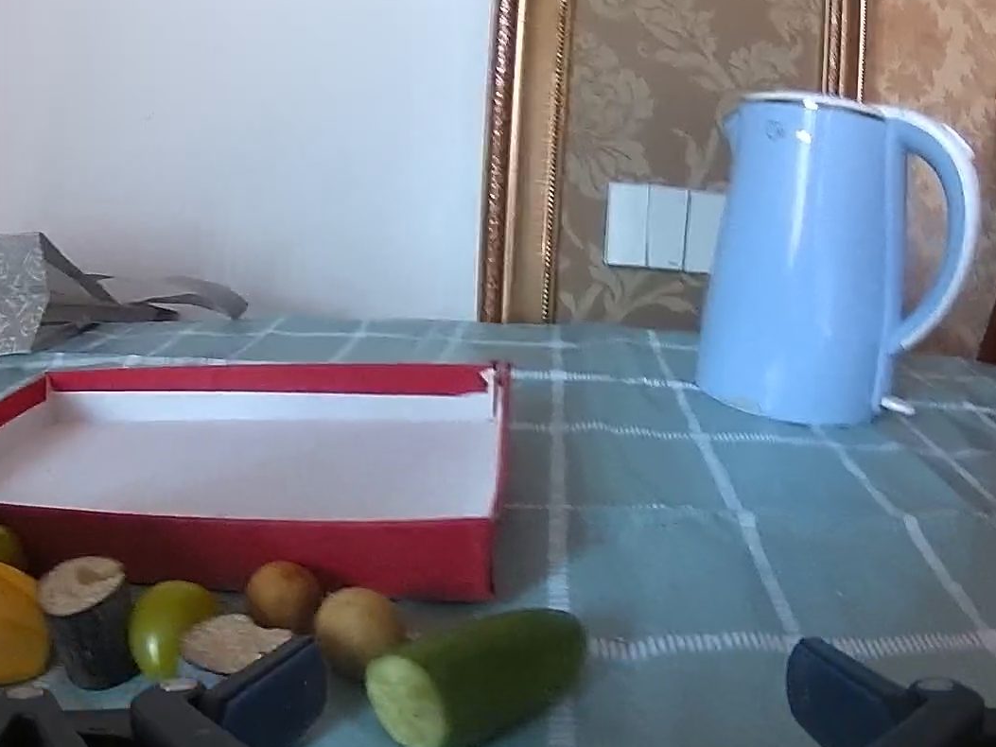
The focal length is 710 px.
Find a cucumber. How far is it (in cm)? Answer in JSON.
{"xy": [445, 693], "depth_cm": 17.9}
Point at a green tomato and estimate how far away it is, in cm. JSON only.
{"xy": [171, 608], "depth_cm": 19.4}
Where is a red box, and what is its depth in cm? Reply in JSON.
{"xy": [355, 472], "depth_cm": 35.2}
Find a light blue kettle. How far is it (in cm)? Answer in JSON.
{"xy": [802, 322], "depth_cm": 46.1}
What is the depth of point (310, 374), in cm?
41.1
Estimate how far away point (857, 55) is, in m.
0.647
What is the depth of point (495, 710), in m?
0.190
